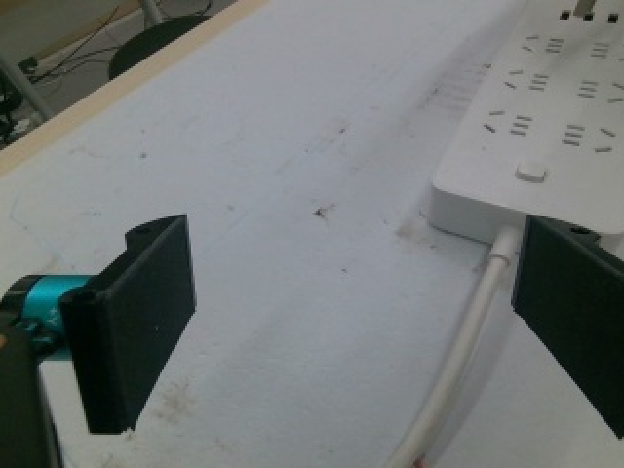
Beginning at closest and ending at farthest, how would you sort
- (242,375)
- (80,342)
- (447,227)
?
(80,342) < (242,375) < (447,227)

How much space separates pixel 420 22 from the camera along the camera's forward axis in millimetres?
372

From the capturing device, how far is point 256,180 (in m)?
0.278

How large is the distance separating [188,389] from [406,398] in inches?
3.87

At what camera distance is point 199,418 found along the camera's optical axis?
0.185 m

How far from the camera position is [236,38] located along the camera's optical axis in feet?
1.362

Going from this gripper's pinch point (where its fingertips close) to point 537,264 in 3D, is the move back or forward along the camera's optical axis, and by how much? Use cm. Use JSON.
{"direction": "back", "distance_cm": 1.7}

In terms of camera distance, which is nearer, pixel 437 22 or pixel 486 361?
pixel 486 361

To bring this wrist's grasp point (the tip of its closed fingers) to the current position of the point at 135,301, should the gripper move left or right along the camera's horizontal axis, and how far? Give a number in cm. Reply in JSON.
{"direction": "left", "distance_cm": 4.3}

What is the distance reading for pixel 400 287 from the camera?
209 millimetres

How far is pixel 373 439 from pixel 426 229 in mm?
111

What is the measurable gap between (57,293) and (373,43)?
1.140 feet

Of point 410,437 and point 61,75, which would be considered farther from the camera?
point 61,75

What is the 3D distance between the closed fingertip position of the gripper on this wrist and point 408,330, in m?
0.095

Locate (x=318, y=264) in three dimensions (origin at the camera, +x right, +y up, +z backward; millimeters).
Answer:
(4, -16, -226)

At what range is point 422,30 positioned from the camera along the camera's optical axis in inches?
14.31

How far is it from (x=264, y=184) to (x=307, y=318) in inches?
4.06

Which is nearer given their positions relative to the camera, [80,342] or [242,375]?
[80,342]

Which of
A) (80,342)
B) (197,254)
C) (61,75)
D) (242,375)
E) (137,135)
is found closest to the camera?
(80,342)

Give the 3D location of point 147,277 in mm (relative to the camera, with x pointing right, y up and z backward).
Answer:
(-32, -8, -82)

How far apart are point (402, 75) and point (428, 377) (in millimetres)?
235

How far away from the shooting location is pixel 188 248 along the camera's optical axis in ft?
0.340

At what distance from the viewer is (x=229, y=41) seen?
1.358ft

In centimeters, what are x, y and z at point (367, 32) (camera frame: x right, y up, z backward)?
(5.0, 18.1, -37.7)

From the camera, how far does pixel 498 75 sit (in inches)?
10.02

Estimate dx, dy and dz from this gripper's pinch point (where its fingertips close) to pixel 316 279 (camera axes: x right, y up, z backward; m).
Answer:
(-0.008, -0.016, -0.107)

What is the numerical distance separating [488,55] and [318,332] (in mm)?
257
